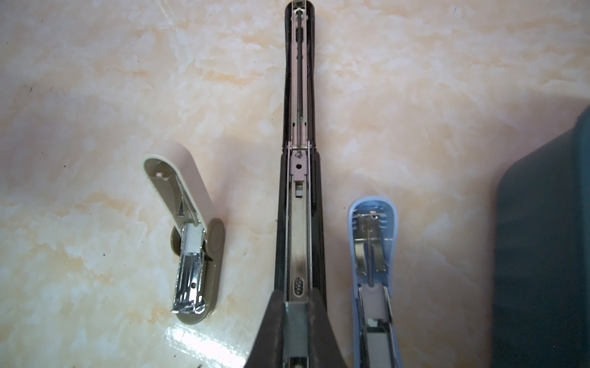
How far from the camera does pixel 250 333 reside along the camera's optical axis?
0.14m

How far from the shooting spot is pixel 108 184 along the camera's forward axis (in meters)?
0.18

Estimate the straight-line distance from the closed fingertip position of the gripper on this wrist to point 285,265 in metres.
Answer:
0.03

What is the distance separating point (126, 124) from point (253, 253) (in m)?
0.17

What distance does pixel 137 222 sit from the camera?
0.17 meters

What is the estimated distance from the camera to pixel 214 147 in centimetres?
18.5

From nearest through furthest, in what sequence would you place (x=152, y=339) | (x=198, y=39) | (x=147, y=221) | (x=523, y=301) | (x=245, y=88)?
(x=523, y=301), (x=152, y=339), (x=147, y=221), (x=245, y=88), (x=198, y=39)

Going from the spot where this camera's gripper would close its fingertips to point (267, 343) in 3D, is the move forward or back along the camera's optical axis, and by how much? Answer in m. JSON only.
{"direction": "back", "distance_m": 0.030}

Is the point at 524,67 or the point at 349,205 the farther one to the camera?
the point at 524,67

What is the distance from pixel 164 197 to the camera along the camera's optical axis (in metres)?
0.12

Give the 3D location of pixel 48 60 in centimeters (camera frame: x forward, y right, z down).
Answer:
(24.0, -28.5, -13.6)

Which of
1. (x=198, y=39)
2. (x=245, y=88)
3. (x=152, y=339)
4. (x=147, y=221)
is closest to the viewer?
(x=152, y=339)

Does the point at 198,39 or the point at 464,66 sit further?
the point at 198,39

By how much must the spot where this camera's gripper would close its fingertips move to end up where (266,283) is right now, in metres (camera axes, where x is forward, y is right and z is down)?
(0.054, -0.018, 0.016)

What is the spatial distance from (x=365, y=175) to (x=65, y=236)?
25.4 centimetres

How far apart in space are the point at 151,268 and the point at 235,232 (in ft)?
0.23

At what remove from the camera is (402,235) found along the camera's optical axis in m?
0.15

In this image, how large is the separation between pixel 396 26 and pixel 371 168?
146 mm

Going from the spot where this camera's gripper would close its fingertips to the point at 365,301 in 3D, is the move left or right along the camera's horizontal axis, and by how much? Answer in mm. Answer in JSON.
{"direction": "right", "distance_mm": 44}

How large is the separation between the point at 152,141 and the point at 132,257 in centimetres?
9.7

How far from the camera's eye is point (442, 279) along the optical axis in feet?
0.45

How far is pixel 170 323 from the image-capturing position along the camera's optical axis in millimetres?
147

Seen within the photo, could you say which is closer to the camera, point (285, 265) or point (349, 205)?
point (285, 265)

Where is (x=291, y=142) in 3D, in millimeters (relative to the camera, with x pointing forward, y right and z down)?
(148, -1, -28)

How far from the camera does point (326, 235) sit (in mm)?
153

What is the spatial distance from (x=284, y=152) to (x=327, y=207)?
0.05 m

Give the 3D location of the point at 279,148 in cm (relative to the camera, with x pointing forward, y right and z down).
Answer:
(17.8, -1.2, -2.9)
